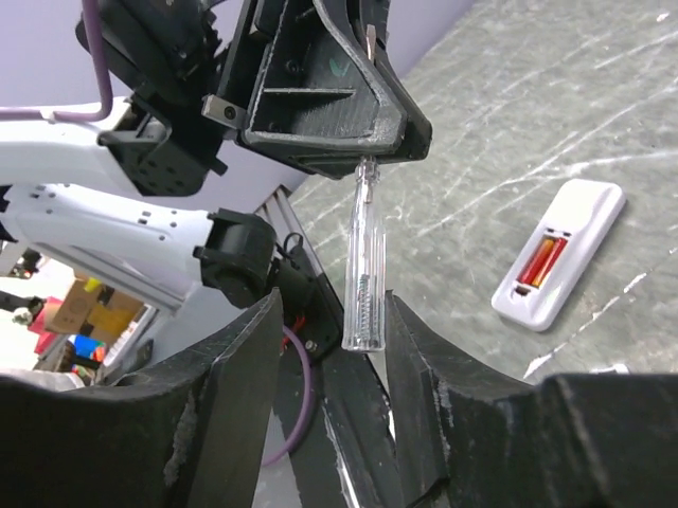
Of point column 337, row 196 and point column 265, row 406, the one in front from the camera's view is point column 265, row 406.
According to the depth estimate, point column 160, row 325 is 79.1 cm from the camera.
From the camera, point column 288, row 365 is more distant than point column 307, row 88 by 30.3 cm.
